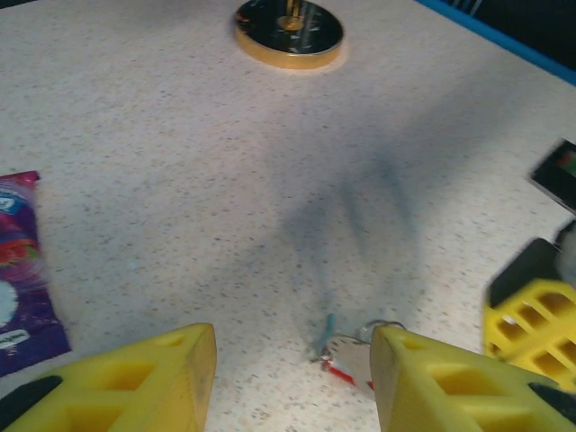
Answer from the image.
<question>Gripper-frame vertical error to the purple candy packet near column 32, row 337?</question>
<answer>In the gripper's own frame, the vertical correction needed to align with the purple candy packet near column 32, row 337 is 10.6 centimetres down.</answer>
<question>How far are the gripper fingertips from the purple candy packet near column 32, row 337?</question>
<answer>About 22.8 centimetres from the purple candy packet near column 32, row 337.</answer>
